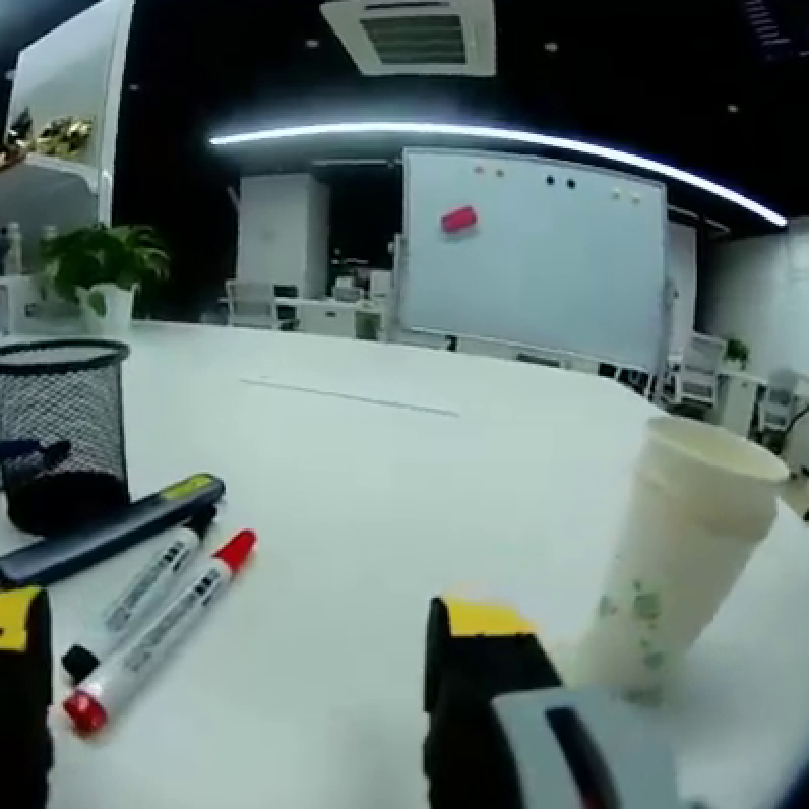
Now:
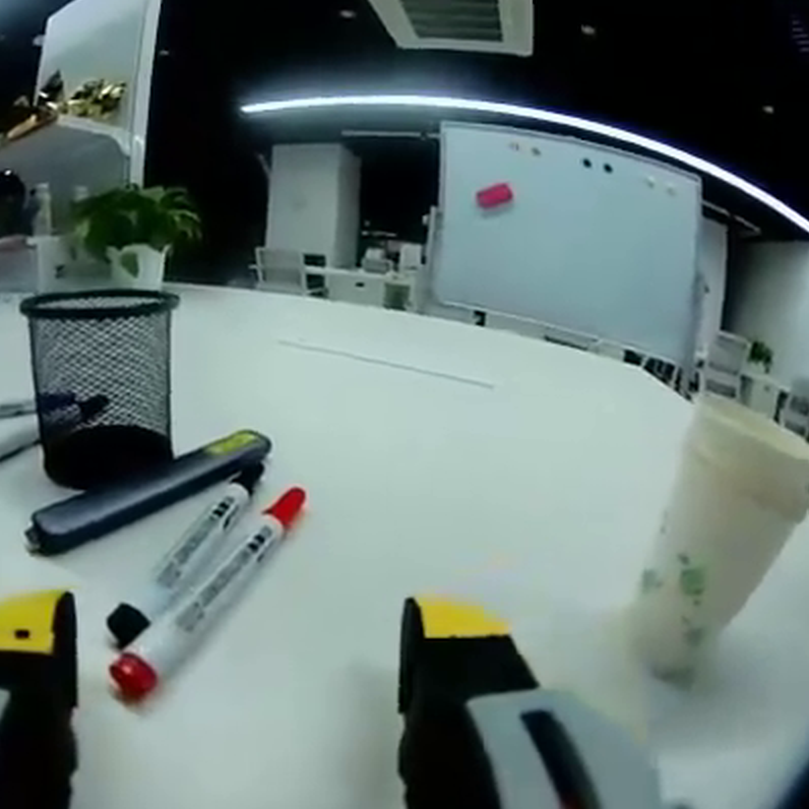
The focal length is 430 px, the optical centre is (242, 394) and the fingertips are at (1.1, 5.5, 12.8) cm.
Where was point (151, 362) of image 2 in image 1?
[102, 413]
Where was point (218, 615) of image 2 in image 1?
[165, 655]
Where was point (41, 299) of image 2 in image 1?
out of view
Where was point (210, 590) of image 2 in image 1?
[157, 632]
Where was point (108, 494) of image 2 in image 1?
[66, 541]
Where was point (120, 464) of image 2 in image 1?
[79, 510]
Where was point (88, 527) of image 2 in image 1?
[47, 572]
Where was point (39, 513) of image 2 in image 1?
[1, 559]
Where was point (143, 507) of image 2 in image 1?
[98, 552]
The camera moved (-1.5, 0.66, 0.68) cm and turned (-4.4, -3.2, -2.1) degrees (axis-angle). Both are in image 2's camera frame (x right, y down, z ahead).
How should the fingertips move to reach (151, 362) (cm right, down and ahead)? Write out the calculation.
In image 1: (102, 413)
Lens distortion: too large to triangulate
Depth by eye ~ 21.2 cm
Right of the camera = (x - centre x) * depth / focal length = (151 - 242) * 21.2 / 430 = -4.5 cm
Down from the camera = (y - centre y) * depth / focal length = (362 - 394) * 21.2 / 430 = -1.6 cm
From the fingertips = (right, down, depth) - fingertips = (-4.5, -1.6, 21.2) - (1.1, 5.5, 12.8) = (-5.6, -7.1, 8.4) cm
Between the fingers? no
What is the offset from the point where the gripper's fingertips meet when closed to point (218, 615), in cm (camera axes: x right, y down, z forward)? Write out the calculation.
In image 1: (165, 655)
Lens distortion: too large to triangulate
Depth by eye ~ 14.1 cm
Right of the camera ~ -0.9 cm
Down from the camera ~ 8.0 cm
From the fingertips = (right, down, depth) - fingertips = (-0.9, 8.0, 14.1) - (1.1, 5.5, 12.8) = (-2.0, 2.5, 1.3) cm
Between the fingers? no
